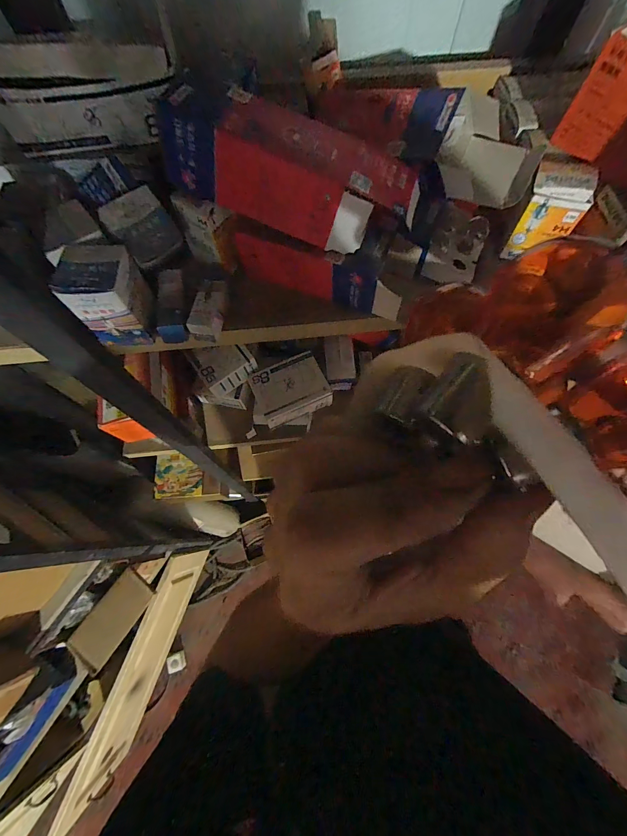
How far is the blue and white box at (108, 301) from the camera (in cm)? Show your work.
Edge pixels: (51, 291), (151, 291)
Real size: about 8.4 cm
Size in the image = 151 - 51 = 100 px
Focal length: about 330 px
Distance from the camera = focal length * real size / size in the image = 330 * 8.4 / 100 = 27.7 cm
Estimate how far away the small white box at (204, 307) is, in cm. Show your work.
Edge pixels: (214, 280), (200, 341)
Real size: about 5.9 cm
Size in the image = sqrt((214 - 200)^2 + (341 - 280)^2) = 63 px
Distance from the camera = focal length * real size / size in the image = 330 * 5.9 / 63 = 30.9 cm
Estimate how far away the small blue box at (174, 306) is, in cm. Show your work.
Edge pixels: (170, 269), (173, 343)
Real size: about 7.1 cm
Size in the image = sqrt((173 - 170)^2 + (343 - 269)^2) = 74 px
Distance from the camera = focal length * real size / size in the image = 330 * 7.1 / 74 = 31.7 cm
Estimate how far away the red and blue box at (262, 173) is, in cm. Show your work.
Edge pixels: (155, 105), (360, 247)
Real size: about 20.1 cm
Size in the image = sqrt((360 - 155)^2 + (247 - 105)^2) = 249 px
Distance from the camera = focal length * real size / size in the image = 330 * 20.1 / 249 = 26.6 cm
